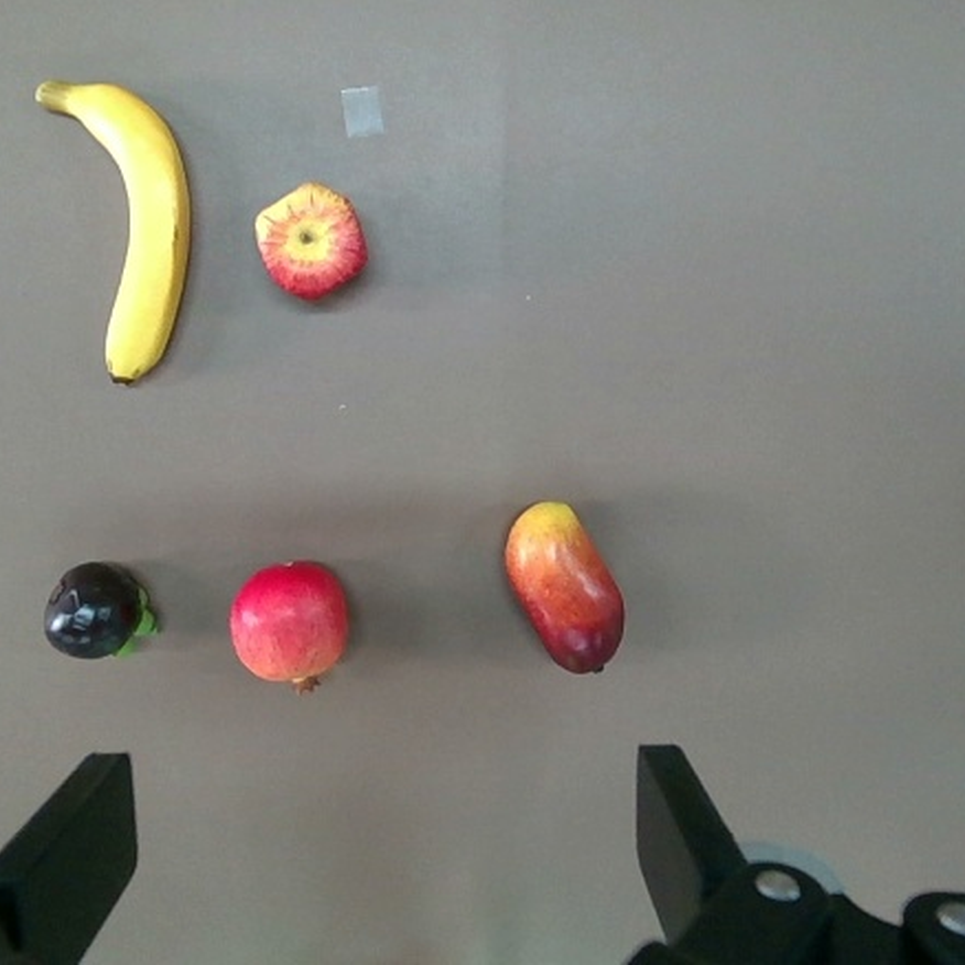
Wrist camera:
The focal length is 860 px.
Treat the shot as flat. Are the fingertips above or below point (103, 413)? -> Below.
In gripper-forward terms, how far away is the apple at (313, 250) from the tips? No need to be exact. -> Around 37 centimeters.
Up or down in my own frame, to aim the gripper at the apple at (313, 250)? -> Up.
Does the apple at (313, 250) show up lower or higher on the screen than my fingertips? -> Higher.
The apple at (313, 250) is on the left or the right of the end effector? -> Left.
